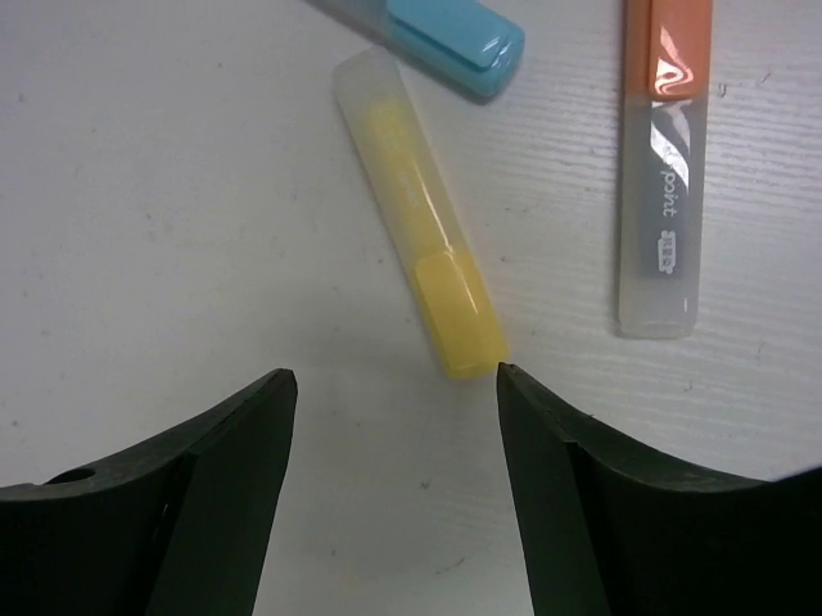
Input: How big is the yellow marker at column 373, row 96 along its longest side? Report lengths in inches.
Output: Roughly 4.7 inches.
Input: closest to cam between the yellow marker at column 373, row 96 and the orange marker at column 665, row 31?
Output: The orange marker.
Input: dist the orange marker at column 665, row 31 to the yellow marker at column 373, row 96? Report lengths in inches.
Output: Roughly 3.6 inches.
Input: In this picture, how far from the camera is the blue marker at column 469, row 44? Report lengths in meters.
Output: Roughly 0.159 meters.
